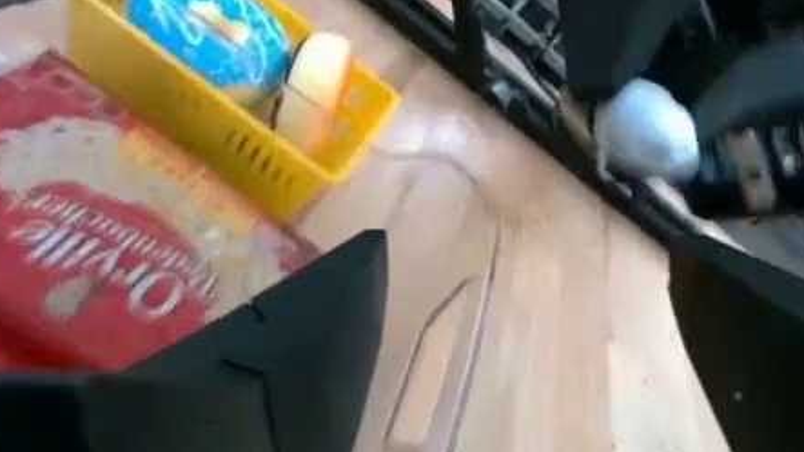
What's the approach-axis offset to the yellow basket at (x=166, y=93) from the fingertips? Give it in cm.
16.4

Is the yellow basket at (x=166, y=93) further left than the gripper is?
yes

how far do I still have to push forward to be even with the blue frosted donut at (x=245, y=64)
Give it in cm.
18.1

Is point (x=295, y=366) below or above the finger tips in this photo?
below

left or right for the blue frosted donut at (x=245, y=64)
left

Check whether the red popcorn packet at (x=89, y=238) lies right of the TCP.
no

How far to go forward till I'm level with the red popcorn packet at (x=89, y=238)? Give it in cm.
7.1

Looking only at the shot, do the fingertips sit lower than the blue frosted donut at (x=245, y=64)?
yes

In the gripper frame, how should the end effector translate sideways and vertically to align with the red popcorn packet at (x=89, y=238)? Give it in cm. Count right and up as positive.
[-13.5, -3.8]

